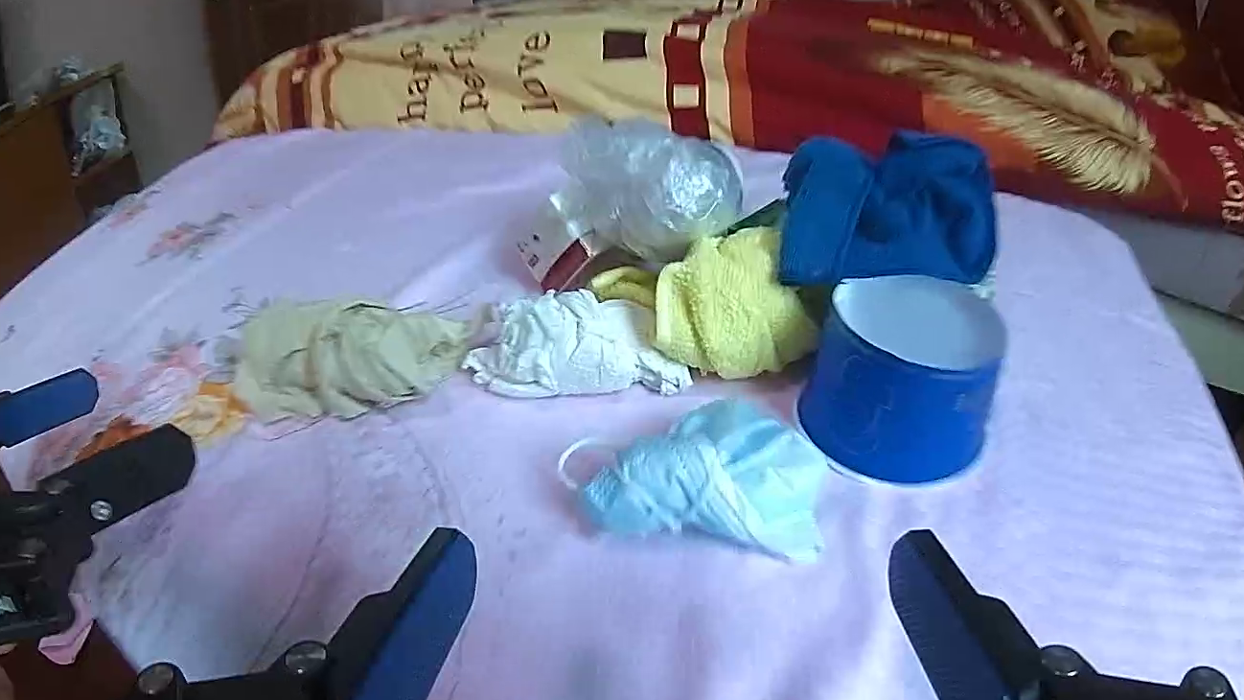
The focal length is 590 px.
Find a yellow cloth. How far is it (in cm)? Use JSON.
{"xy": [732, 310], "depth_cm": 22.3}
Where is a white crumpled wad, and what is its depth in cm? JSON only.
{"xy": [569, 348], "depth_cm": 22.5}
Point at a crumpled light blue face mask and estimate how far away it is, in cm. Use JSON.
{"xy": [703, 482], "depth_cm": 17.4}
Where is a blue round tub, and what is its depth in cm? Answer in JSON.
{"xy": [905, 377], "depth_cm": 18.2}
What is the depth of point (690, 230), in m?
0.226
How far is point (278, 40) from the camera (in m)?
1.660
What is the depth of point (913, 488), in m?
0.201
